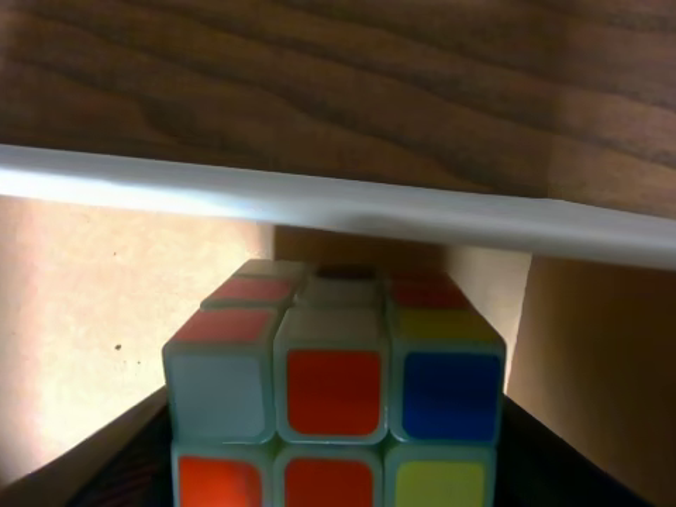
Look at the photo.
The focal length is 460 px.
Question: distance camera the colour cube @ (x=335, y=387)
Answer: 0.072 m

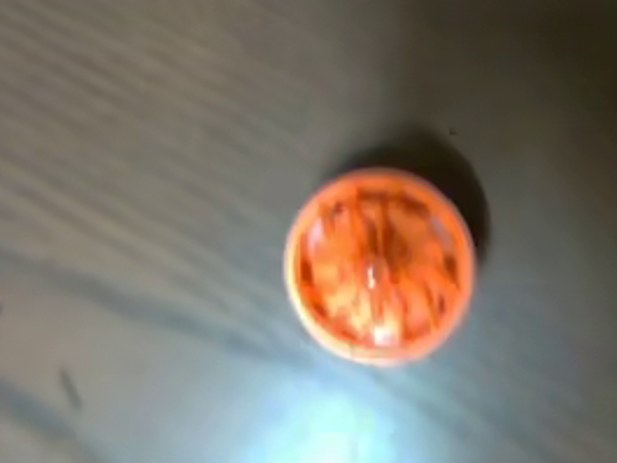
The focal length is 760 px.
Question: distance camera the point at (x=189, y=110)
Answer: 0.234 m

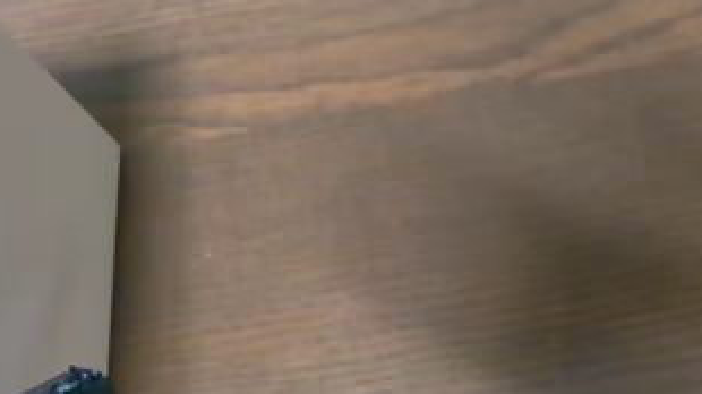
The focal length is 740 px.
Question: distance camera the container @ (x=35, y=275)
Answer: 0.287 m

